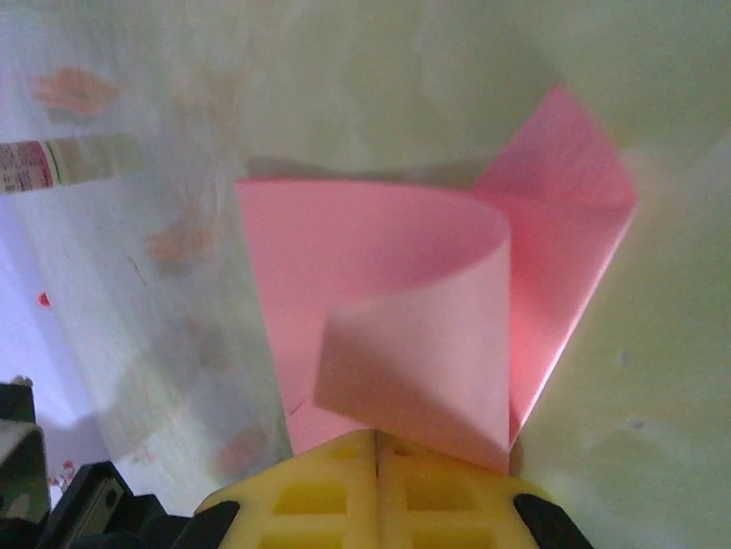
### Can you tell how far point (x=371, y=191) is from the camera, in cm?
7.4 cm

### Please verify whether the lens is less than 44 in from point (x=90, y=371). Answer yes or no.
yes

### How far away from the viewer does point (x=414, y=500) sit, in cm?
7.1 cm

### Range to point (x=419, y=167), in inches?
2.6 in

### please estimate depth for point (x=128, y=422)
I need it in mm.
373 mm

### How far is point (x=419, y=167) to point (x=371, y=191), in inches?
0.4 in

